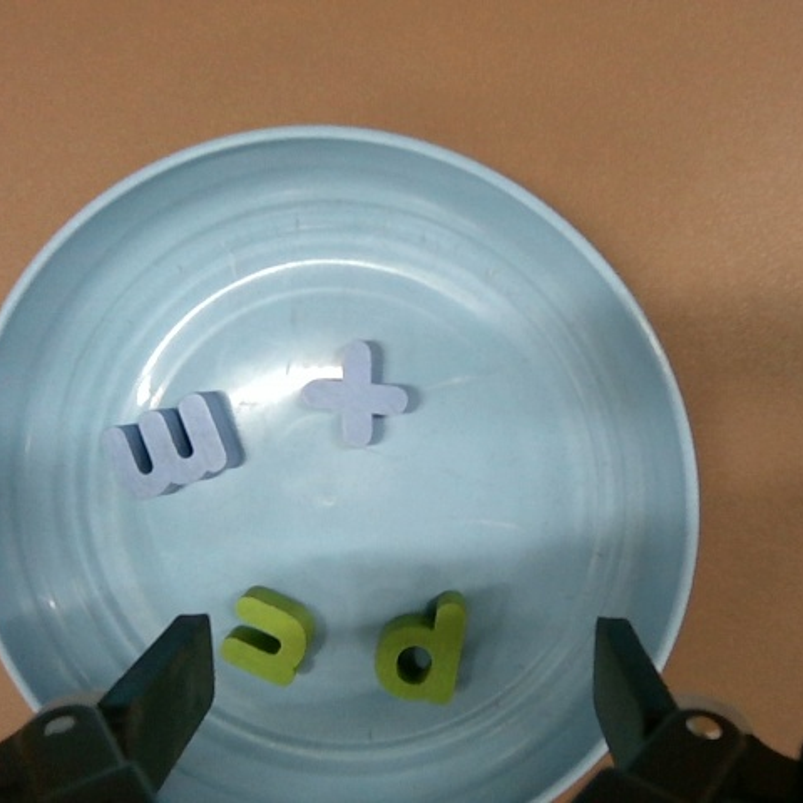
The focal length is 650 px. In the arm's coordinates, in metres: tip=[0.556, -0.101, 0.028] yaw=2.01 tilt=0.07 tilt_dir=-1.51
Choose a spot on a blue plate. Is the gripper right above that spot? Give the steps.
Blue plate: at (529, 485)
Where the gripper would land: (413, 617)
Offset right in the picture ≈ 0.034 m
Offset up in the picture ≈ 0.038 m
Picture right, in the arm's axes = (cos(yaw), sin(yaw)) = (cos(2.01), sin(2.01)) = (-0.425, 0.905)
Picture up, in the arm's axes = (-sin(yaw), cos(yaw)) = (-0.905, -0.425)
Move = offset right × picture right + offset up × picture up = 0.034 × (-0.425, 0.905) + 0.038 × (-0.905, -0.425) = (-0.049, 0.015) m
Goal = tip + move = (0.556, -0.101) + (-0.049, 0.015) = (0.507, -0.086) m
Distance to move = √((-0.049)² + 0.015²) = 0.051 m
Lined up (within 0.02 m)? 0.051 ≥ 0.02, so no
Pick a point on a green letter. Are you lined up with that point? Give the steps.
Green letter: at (417, 656)
Where the gripper would land: (413, 617)
Offset right in the picture ≈ 0.000 m
Offset up in the picture ≈ -0.013 m
Picture right, in the arm's axes = (cos(yaw), sin(yaw)) = (cos(2.01), sin(2.01)) = (-0.425, 0.905)
Picture up, in the arm's axes = (-sin(yaw), cos(yaw)) = (-0.905, -0.425)
Move = offset right × picture right + offset up × picture up = 0.000 × (-0.425, 0.905) + (-0.013) × (-0.905, -0.425) = (0.012, 0.006) m
Goal = tip + move = (0.556, -0.101) + (0.012, 0.006) = (0.568, -0.095) m
Distance to move = √(0.012² + 0.006²) = 0.013 m
Lined up (within 0.02 m)? 0.013 < 0.02, so yes
